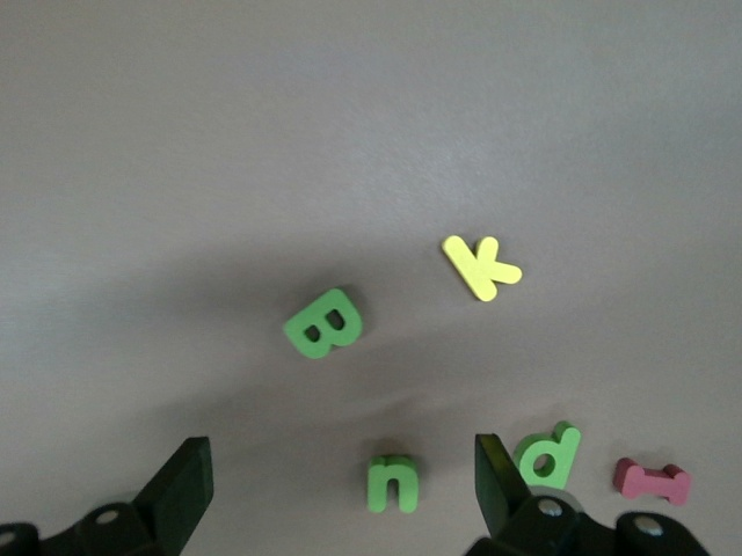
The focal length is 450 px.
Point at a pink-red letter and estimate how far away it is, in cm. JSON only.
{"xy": [652, 481], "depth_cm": 21.1}
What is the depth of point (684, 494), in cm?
21.2
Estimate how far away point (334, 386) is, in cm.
20.8
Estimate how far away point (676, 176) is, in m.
0.203
